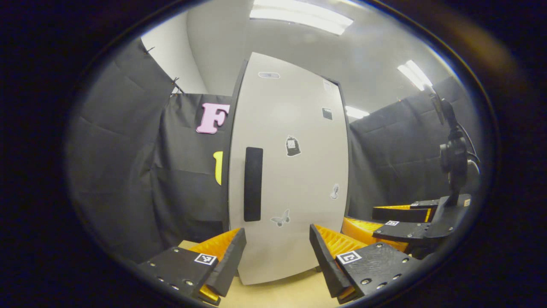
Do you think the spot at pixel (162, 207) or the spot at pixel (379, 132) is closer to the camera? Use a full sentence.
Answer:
In the depth comparison of the spot at pixel (162, 207) and the spot at pixel (379, 132), the closer one is the spot at pixel (162, 207).
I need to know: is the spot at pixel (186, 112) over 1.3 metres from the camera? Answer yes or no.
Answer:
No
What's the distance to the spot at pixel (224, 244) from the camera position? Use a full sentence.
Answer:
From the lens, the spot at pixel (224, 244) is about 0.096 metres away.
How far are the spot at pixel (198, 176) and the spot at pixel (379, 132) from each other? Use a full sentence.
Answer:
The spot at pixel (198, 176) and the spot at pixel (379, 132) sit about 1.628 metres from each other.
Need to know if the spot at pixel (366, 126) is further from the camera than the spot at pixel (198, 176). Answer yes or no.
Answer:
Yes
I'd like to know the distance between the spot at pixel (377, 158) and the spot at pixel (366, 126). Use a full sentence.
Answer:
distance from the spot at pixel (377, 158) to the spot at pixel (366, 126) is roughly 0.393 metres
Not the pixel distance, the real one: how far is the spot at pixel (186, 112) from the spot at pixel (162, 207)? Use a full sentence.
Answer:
Between the spot at pixel (186, 112) and the spot at pixel (162, 207), the distance is 0.898 metres.
